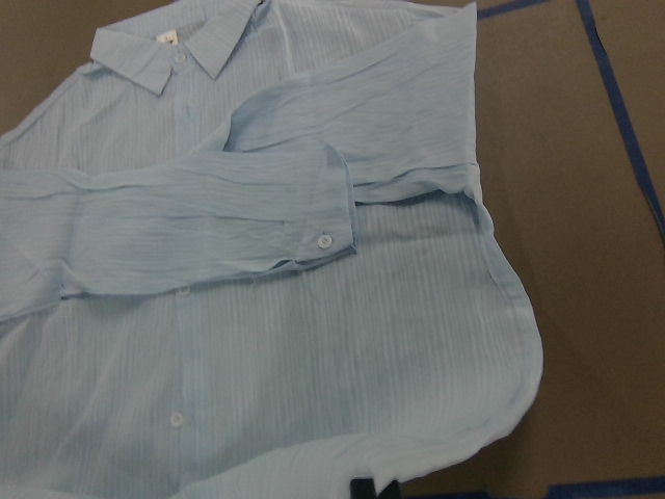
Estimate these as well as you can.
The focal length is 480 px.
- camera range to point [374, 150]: 42.9 cm
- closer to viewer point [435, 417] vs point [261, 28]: point [435, 417]
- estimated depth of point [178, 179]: 46.9 cm
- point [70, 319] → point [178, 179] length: 16.9 cm
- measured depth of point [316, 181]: 43.5 cm
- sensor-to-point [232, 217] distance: 44.0 cm
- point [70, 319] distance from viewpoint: 45.8 cm
